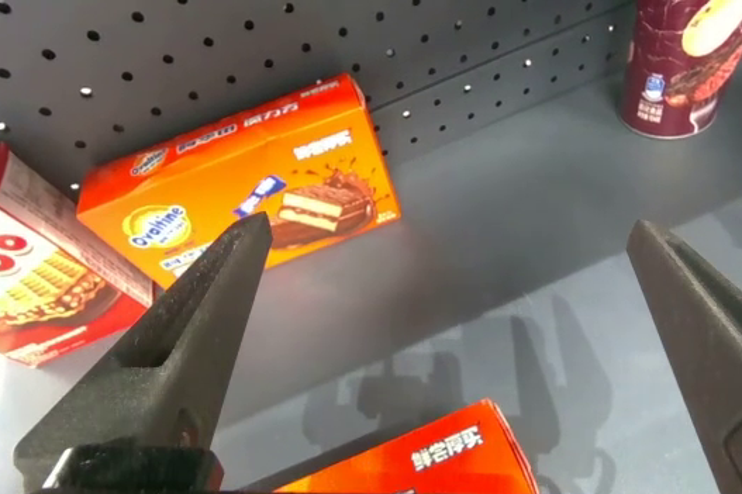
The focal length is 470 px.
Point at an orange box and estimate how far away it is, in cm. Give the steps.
Location: (286, 161)
Edges: (110, 243), (377, 144)
Size in pixels = sqrt((377 - 110)^2 + (243 - 144)^2) = 285 px
True size ≈ 17.3 cm
Depth = focal length * true size / size in pixels = 470 * 17.3 / 285 = 28.5 cm
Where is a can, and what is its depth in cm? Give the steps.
Location: (692, 33)
Edges: (630, 56), (732, 72)
Size in pixels = sqrt((732 - 630)^2 + (72 - 56)^2) = 103 px
True size ≈ 6.5 cm
Depth = focal length * true size / size in pixels = 470 * 6.5 / 103 = 29.7 cm
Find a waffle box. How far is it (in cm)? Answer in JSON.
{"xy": [54, 290], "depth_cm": 28.7}
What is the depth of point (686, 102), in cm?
31.5
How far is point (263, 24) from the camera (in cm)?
27.2
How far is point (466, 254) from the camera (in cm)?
32.2
